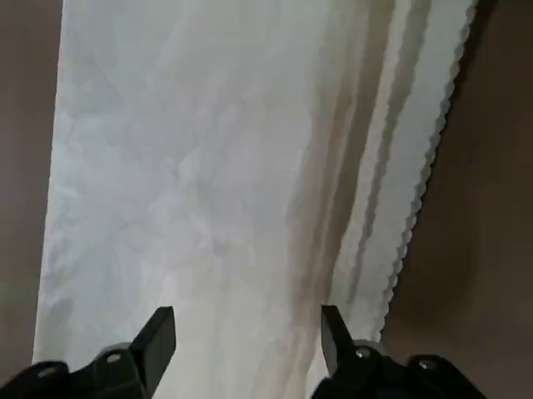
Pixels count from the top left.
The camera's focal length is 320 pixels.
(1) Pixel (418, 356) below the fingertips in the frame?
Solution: yes
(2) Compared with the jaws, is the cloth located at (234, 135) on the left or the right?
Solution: left
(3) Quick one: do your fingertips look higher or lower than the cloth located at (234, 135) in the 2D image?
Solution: lower
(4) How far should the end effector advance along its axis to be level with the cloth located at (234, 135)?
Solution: about 6 centimeters
